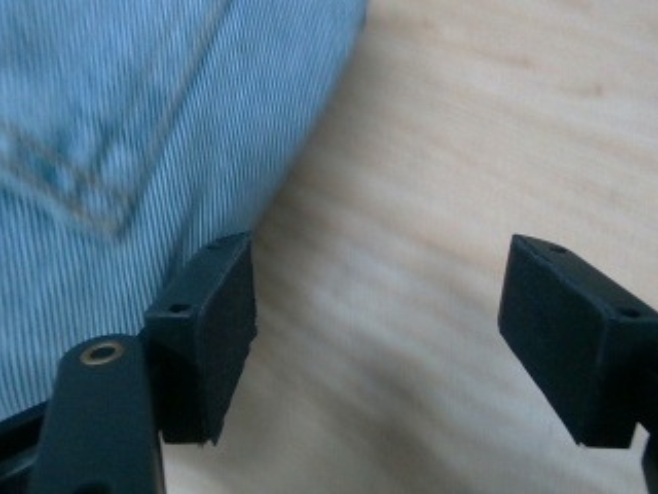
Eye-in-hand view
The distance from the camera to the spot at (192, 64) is 4.8 inches.
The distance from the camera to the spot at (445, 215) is 6.2 inches.
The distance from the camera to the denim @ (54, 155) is 4.4 inches.
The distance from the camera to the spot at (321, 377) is 5.1 inches.
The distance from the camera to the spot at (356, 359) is 5.2 inches.
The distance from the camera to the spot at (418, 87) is 7.4 inches.
